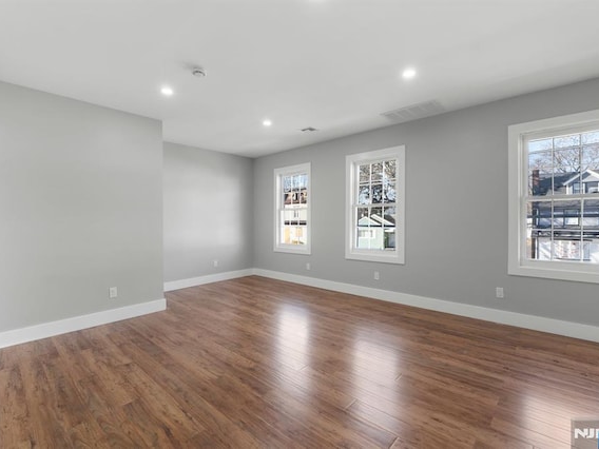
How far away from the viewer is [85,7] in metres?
2.07

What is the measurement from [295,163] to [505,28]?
4.03 m

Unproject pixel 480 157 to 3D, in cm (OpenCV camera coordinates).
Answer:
(228, -84, 375)

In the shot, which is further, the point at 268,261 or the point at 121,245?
the point at 268,261

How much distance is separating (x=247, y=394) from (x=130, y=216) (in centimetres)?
289

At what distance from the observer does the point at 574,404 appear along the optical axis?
2040 millimetres

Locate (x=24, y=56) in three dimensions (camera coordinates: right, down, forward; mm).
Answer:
(-2401, -1471, 2624)

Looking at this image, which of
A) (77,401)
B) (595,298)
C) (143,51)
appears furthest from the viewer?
(595,298)

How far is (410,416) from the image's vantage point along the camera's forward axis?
1920mm

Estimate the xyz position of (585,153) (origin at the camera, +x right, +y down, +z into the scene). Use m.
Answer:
(3.06, -0.76, 3.19)

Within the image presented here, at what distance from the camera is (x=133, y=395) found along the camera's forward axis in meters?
2.16

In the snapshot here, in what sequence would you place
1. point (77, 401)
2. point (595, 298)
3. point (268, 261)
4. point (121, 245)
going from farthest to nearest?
point (268, 261), point (121, 245), point (595, 298), point (77, 401)

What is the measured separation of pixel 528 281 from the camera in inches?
135

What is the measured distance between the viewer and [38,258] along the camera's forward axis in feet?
10.6

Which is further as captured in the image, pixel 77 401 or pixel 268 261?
pixel 268 261

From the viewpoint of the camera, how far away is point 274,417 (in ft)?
6.28

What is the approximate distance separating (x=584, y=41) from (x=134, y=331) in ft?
16.7

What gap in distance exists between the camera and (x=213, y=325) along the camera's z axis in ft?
11.7

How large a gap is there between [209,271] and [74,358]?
3.24 metres

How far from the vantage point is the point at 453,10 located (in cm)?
211

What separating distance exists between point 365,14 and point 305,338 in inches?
115

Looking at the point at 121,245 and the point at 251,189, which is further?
the point at 251,189

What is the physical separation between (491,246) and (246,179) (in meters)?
4.84
